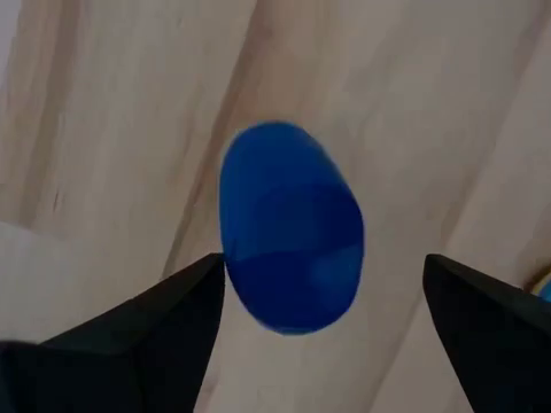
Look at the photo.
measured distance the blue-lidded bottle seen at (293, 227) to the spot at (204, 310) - 3.1 centimeters.
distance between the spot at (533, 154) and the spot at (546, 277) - 7.0 centimeters.
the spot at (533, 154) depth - 19.5 centimeters.
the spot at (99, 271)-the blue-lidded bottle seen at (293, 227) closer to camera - The blue-lidded bottle seen at (293, 227).
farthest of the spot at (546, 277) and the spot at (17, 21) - The spot at (546, 277).
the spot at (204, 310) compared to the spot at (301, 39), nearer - The spot at (204, 310).
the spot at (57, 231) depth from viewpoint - 18.5 centimeters.
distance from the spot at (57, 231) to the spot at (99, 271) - 2.7 centimeters.
